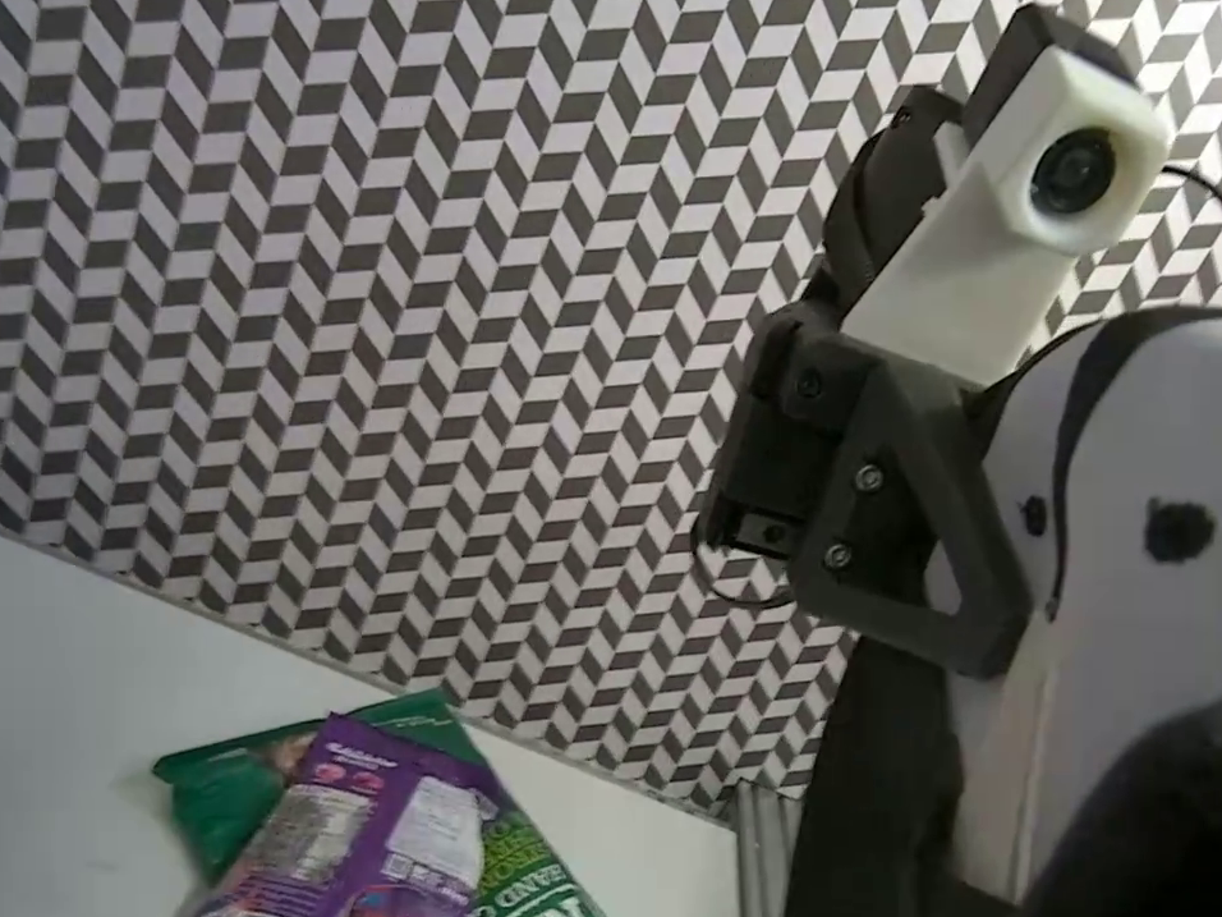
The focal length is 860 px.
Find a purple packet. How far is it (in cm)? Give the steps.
Location: (344, 894)
Edges: (257, 832), (470, 909)
Span in the image = √((470 − 257)² + (909 − 832)²) = 226 px
True span ≈ 12.4 cm
Depth = focal length × true span ÷ span in the image = 860 × 12.4 ÷ 226 = 47.2 cm
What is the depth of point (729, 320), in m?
0.637
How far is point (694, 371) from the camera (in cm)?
65.3
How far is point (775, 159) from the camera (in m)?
0.591
